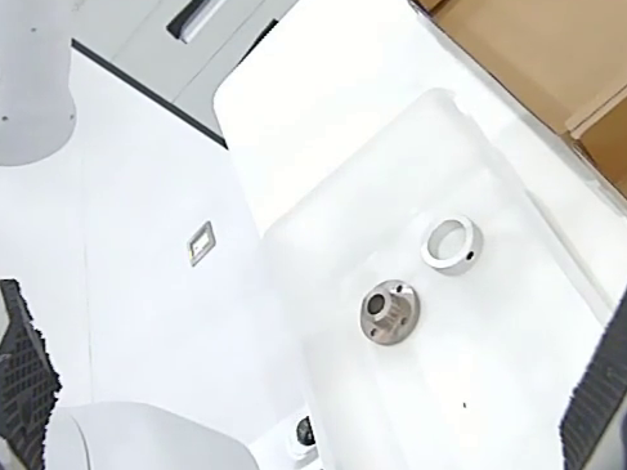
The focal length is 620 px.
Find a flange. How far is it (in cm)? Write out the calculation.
Position in the image: (385, 312)
Edges: (366, 336), (412, 290)
Apparent size = √((412 - 366)² + (336 - 290)²) = 65 px
True size ≈ 5.5 cm
Distance = focal length · true size / apparent size = 620 · 5.5 / 65 = 52.5 cm
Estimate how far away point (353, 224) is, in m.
0.55
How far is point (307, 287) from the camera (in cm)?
56.3
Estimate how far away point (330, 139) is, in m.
0.70
